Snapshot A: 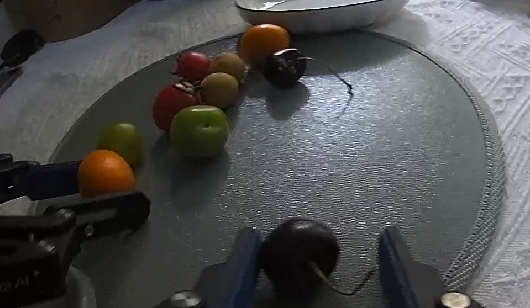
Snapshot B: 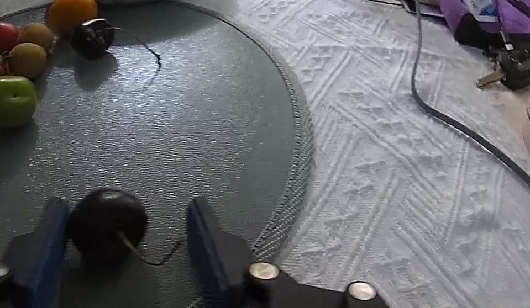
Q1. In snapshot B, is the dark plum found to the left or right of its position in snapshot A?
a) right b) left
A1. b

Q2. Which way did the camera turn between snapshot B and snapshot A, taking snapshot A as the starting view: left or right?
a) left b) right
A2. b

